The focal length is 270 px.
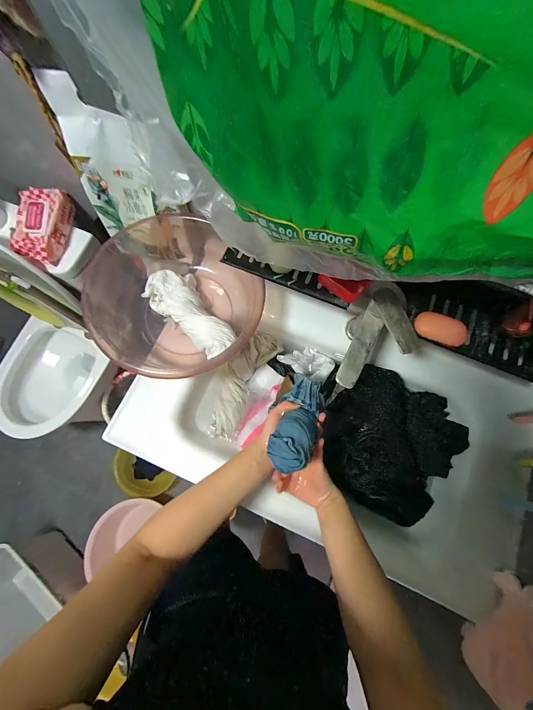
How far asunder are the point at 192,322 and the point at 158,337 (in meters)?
0.109

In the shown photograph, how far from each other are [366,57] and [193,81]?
0.116 metres

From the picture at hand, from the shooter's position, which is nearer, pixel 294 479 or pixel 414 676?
pixel 414 676

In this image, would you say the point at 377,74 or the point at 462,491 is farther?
the point at 462,491

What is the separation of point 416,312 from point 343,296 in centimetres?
13.0

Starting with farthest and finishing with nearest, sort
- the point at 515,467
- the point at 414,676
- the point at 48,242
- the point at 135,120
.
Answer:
the point at 48,242, the point at 515,467, the point at 414,676, the point at 135,120

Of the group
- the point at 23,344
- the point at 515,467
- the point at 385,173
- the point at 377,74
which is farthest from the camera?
the point at 23,344

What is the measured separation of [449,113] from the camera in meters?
0.148

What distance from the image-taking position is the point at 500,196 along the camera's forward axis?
6.77 inches

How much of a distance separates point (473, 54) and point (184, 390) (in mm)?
603

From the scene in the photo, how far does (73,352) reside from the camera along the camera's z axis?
120.2 centimetres

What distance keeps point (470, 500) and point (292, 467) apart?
16.72 inches

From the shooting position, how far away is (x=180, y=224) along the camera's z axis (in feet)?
1.905

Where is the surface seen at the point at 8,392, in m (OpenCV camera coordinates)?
(-0.960, 0.139, 1.009)

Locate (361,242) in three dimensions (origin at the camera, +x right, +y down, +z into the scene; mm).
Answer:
(81, -96, 232)

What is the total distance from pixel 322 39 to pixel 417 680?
1.801 ft

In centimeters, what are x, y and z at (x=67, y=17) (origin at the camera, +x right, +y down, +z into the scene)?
(-14.5, -24.6, 19.7)

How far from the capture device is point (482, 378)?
577 mm

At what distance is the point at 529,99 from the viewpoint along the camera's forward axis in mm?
135

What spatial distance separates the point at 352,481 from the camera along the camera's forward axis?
55.4 cm

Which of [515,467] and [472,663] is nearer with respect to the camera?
[472,663]

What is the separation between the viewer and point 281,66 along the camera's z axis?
5.79 inches

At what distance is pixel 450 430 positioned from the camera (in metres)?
0.581
